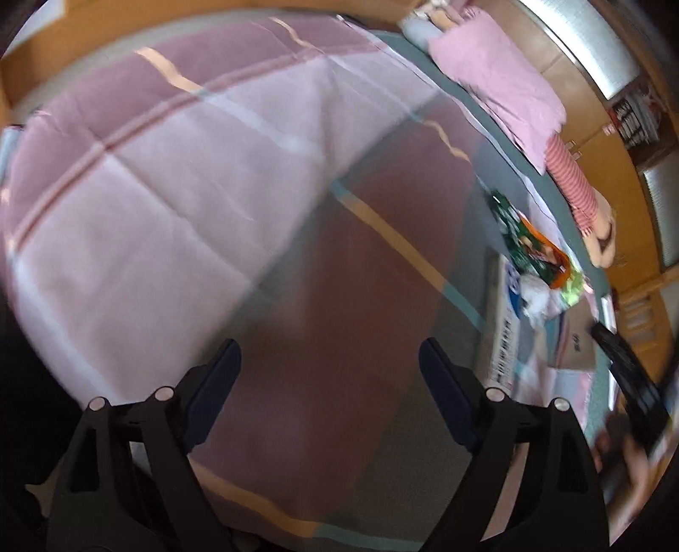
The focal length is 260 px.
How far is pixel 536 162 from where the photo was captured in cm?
52.2

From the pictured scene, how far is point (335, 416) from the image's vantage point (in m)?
0.134

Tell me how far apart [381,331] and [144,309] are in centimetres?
14.2

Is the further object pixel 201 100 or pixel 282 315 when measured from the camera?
pixel 201 100

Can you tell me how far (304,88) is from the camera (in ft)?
0.715

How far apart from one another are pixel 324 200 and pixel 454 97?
1.633 ft

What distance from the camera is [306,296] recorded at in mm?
151

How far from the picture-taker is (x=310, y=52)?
0.256 meters

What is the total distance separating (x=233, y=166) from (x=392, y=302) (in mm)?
144

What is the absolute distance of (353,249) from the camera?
17.5 cm

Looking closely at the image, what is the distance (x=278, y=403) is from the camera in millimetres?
125

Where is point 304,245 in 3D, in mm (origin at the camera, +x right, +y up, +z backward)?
(-15, 17, -161)

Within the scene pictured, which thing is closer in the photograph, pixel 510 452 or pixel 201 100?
pixel 510 452

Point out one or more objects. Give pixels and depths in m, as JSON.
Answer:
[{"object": "green packet", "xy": [526, 246], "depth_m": 0.248}]

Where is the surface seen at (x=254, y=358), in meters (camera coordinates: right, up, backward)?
(-0.039, -0.045, -0.128)

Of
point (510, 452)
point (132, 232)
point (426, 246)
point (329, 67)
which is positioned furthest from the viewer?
point (329, 67)

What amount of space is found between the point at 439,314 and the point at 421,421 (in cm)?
8.3

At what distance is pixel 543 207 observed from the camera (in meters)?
0.425
